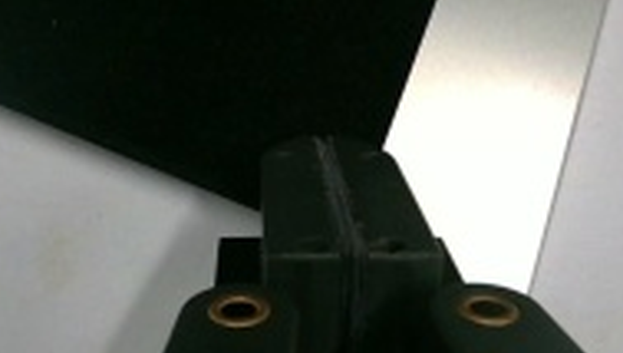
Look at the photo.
Prompt: Determine whether the plate at pixel (502, 51) is located at a distance greater than 90mm from the camera. Reply YES or NO.
Response: YES

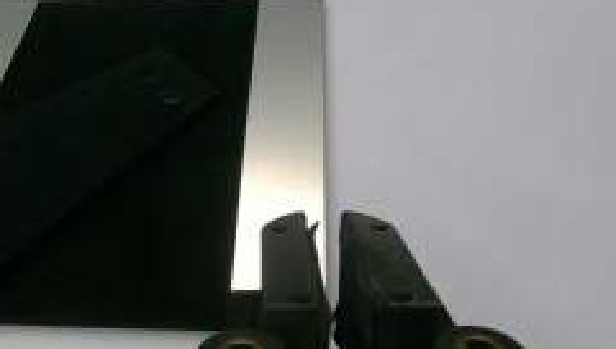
Prompt: Determine whether the surface at (178, 329) is located at a distance greater than 280mm from the camera. Reply YES or NO.
Response: NO

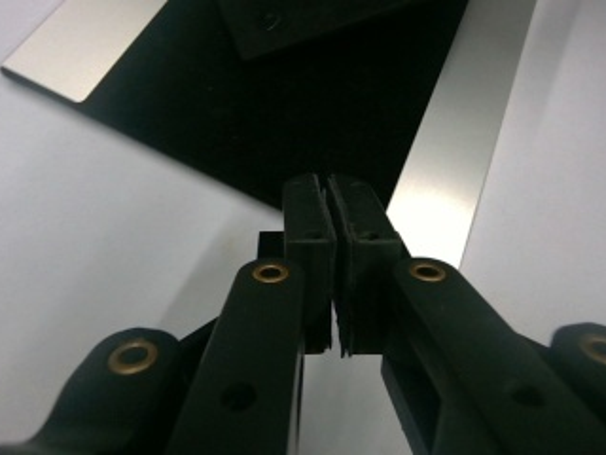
Prompt: Determine whether the surface at (589, 80) is located at a distance greater than 260mm from the camera. Reply YES or NO.
Response: NO

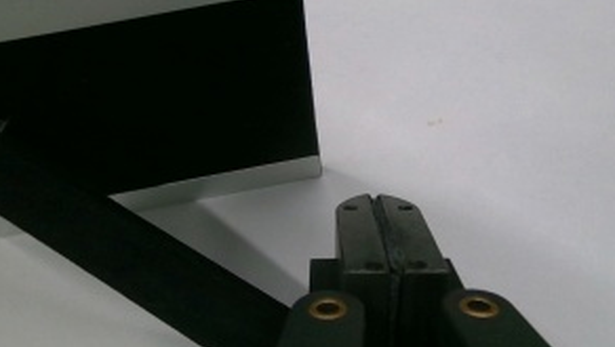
Prompt: Determine whether the black stand leg at pixel (129, 253) is located at a distance greater than 80mm from the camera. Reply YES or NO.
Response: YES

